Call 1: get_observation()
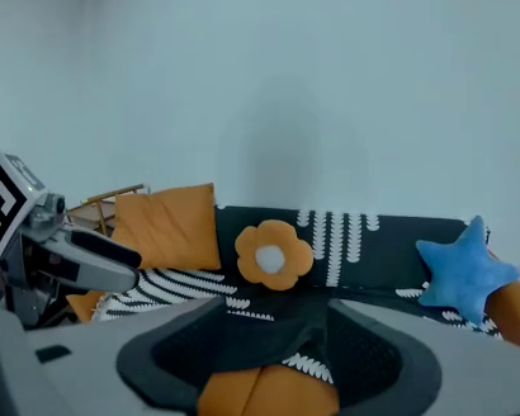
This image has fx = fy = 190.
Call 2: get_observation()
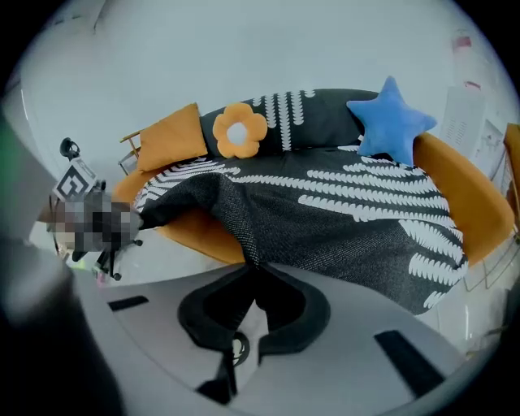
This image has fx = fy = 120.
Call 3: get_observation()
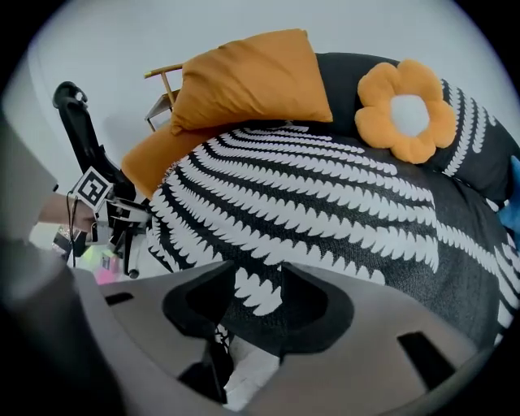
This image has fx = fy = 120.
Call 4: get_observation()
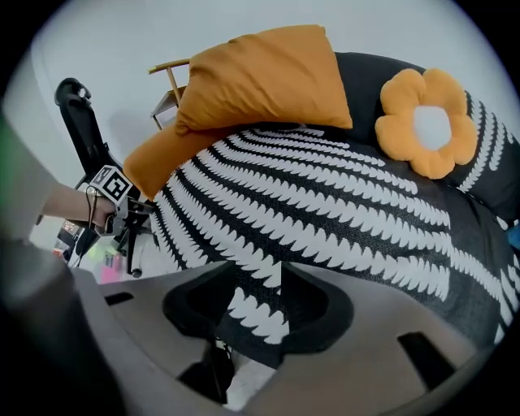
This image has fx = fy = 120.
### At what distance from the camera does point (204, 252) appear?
It's 17.6 centimetres away.

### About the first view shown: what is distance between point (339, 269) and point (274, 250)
~26.2 centimetres

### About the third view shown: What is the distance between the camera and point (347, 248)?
12.6 centimetres.

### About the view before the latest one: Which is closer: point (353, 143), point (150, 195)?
Pretty sure it's point (353, 143).

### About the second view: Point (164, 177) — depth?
Somewhere near 67.2 centimetres.

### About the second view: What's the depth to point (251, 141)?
57.1 centimetres or so.

